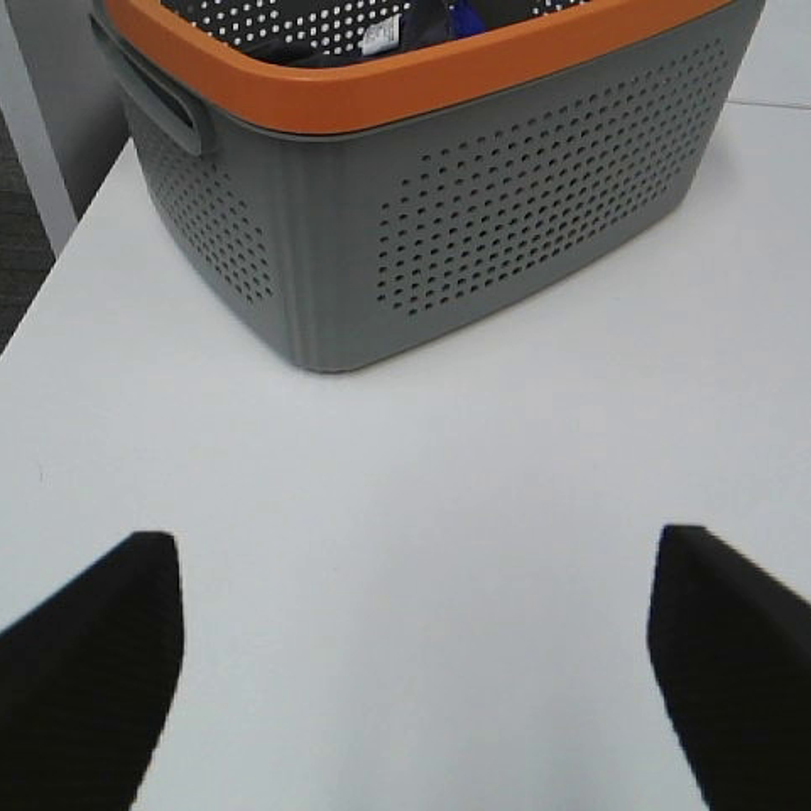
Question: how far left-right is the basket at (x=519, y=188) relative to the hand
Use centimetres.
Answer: About 6.1 cm to the right.

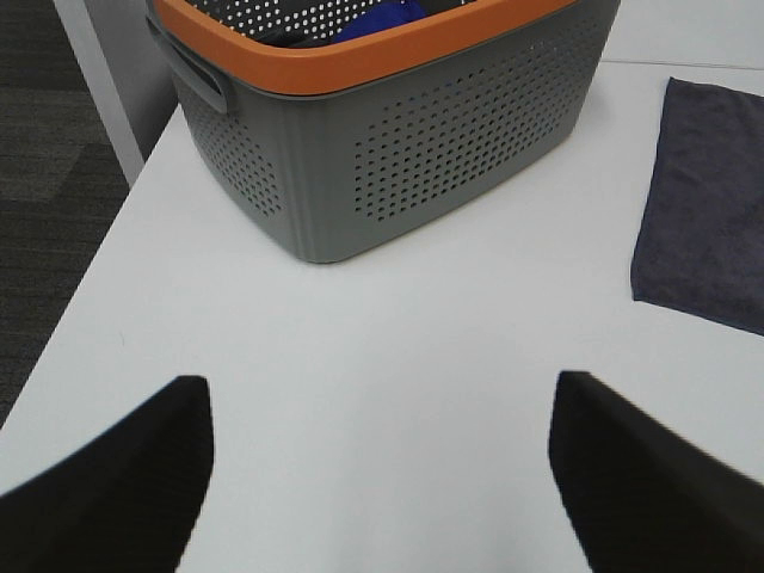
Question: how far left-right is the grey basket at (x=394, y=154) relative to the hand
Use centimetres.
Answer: About 1.5 cm to the right.

